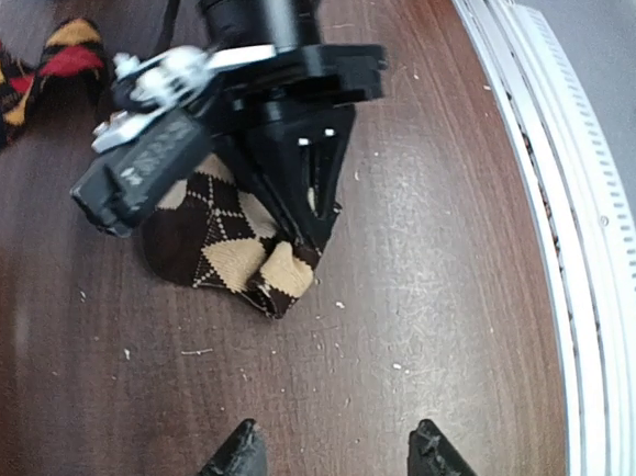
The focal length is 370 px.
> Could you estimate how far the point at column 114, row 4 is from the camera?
28.3 centimetres
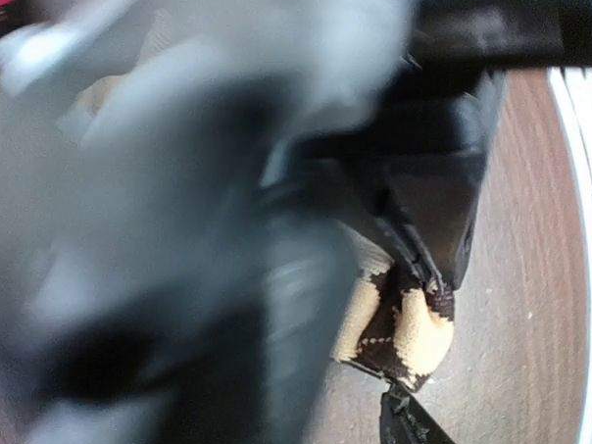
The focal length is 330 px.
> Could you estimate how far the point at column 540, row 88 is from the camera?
15.4 centimetres
